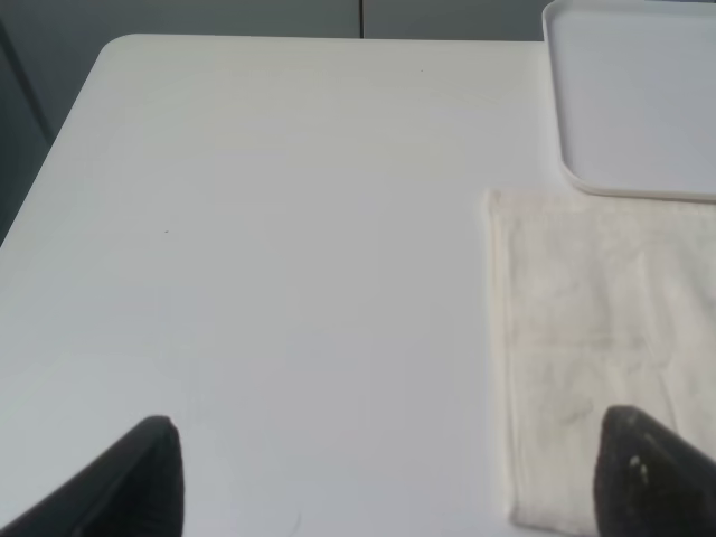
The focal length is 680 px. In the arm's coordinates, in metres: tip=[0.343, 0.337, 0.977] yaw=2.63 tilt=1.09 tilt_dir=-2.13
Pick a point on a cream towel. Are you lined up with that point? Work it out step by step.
Cream towel: at (604, 358)
Where the gripper would land if lowered vertically: below the image
Offset right in the image ≈ 0.167 m
Offset up in the image ≈ 0.170 m
Image right, in the arm's axes = (cos(yaw), sin(yaw)) = (cos(2.63), sin(2.63)) = (-0.872, 0.490)
Image up, in the arm's axes = (-sin(yaw), cos(yaw)) = (-0.490, -0.872)
Move = offset right × image right + offset up × image up = 0.167 × (-0.872, 0.490) + 0.170 × (-0.490, -0.872) = (-0.229, -0.066) m
Target = tip + move = (0.343, 0.337) + (-0.229, -0.066) = (0.114, 0.271) m
Distance to move = √((-0.229)² + (-0.066)²) = 0.238 m
Lined up (within 0.02 m)? 0.238 ≥ 0.02, so no
